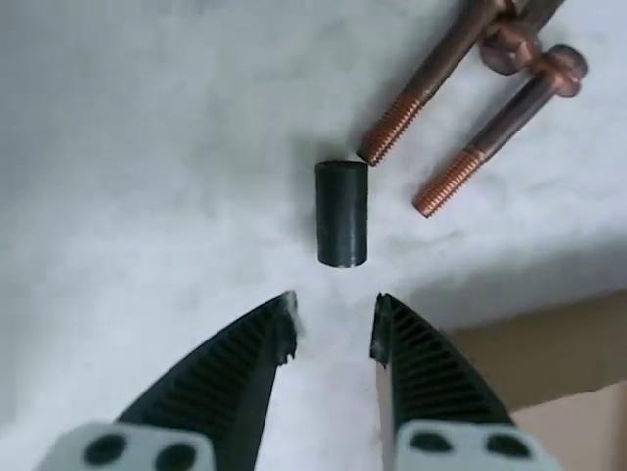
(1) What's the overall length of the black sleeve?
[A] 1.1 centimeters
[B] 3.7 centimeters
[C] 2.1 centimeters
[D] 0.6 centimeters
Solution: B
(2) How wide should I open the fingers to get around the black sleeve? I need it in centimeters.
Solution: 1.8 centimeters.
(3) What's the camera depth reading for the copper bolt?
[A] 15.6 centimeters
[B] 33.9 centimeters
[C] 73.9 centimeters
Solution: A
